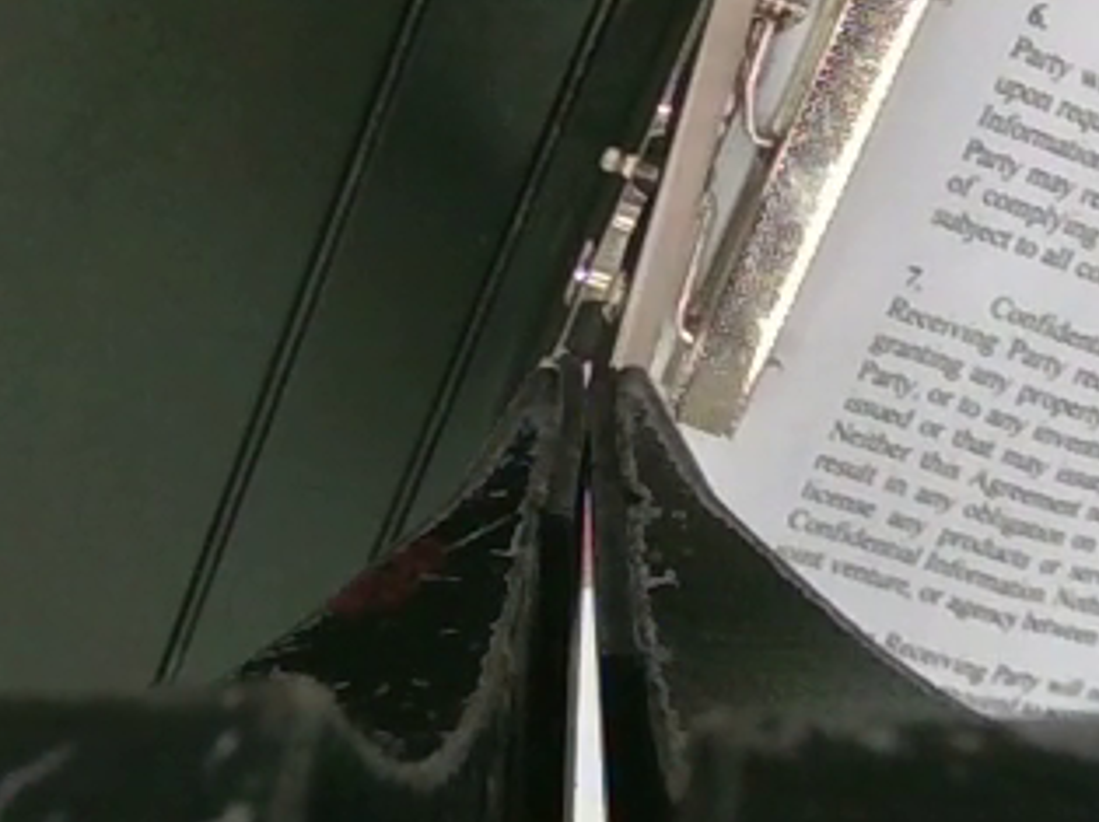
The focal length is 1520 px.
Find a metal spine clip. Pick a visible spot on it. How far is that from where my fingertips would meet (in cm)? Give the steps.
Where the fingertips would meet: pixel (591, 398), depth ≈ 14.9 cm
Metal spine clip: pixel (698, 257), depth ≈ 18.2 cm
Ahead = object depth - fingertip depth = 18.2 - 14.9 = 3.3 cm
Right of the fingertips ≈ 1.2 cm
Down from the fingertips ≈ -1.2 cm
Total distance = sqrt(ahead^2 + right^2 + down^2) = sqrt(3.3^2 + 1.2^2 + (-1.2)^2) = 3.7 cm
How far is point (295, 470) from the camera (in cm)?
18.4
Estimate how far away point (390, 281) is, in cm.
17.8
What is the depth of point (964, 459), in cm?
19.5
